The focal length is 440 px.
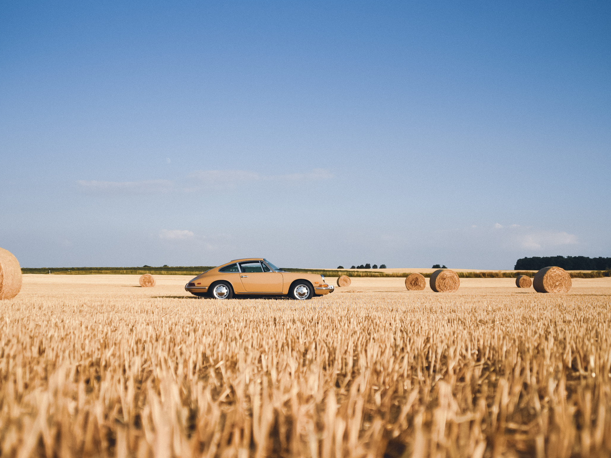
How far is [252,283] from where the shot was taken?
1468cm

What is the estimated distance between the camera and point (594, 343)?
4453 mm

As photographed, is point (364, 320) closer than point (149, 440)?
No

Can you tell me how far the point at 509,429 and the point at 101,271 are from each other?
230 feet

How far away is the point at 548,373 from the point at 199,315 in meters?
5.29

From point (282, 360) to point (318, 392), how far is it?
39.5 inches

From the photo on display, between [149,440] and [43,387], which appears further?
[43,387]

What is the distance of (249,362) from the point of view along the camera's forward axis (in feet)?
10.4

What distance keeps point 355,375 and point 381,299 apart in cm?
1095

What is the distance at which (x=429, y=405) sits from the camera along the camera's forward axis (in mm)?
2411

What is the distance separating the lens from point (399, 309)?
910cm

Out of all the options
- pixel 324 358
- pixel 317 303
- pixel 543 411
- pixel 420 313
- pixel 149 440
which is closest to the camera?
pixel 149 440

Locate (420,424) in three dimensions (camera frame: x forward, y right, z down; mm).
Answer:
(1698, 450, 777)

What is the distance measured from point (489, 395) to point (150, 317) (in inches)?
208

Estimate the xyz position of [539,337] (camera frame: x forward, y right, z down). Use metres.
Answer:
(4.90, 2.59, 1.23)

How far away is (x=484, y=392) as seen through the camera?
262 cm

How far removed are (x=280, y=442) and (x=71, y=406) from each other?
3.41 feet

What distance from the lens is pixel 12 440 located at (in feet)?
4.87

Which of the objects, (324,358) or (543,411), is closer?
(543,411)

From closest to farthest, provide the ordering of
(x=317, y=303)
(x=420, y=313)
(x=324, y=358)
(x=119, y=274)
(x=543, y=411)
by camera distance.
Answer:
(x=543, y=411) → (x=324, y=358) → (x=420, y=313) → (x=317, y=303) → (x=119, y=274)

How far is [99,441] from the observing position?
1.75 metres

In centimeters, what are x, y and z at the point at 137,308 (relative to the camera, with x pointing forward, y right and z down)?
(871, -342, 164)

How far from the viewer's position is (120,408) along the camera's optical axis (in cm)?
227
